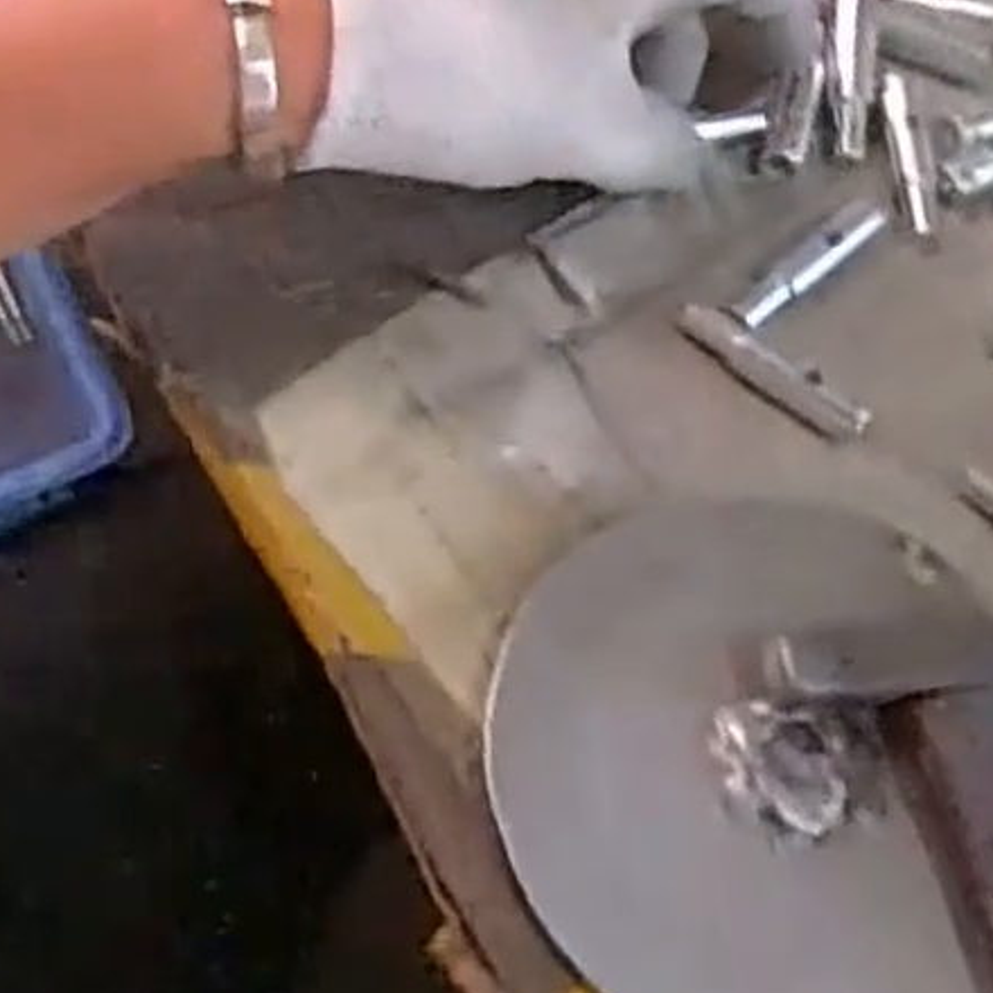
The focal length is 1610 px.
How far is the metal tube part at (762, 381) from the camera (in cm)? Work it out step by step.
Edges: (682, 311), (863, 437)
Real size ~ 5.5 cm
Size in the image = sqrt((863 - 682)**2 + (437 - 311)**2) = 221 px
Distance = focal length * real size / size in the image = 1610 * 5.5 / 221 = 40.1 cm
